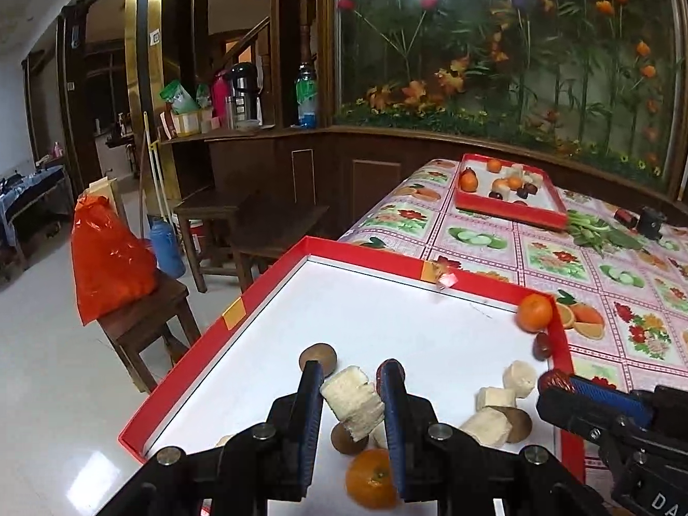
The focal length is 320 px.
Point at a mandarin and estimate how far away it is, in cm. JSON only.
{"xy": [371, 479], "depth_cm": 13.3}
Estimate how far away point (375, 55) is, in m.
1.18
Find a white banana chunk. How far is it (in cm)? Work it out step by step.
Location: (353, 401)
Opposite edges: (335, 416), (376, 389)
Size in the image = sqrt((376 - 335)^2 + (416 - 389)^2) = 49 px
Actual size ≈ 1.7 cm
Distance from the camera = focal length * actual size / size in the image = 320 * 1.7 / 49 = 11.1 cm
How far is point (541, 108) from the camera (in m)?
1.08
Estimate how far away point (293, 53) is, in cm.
127.9
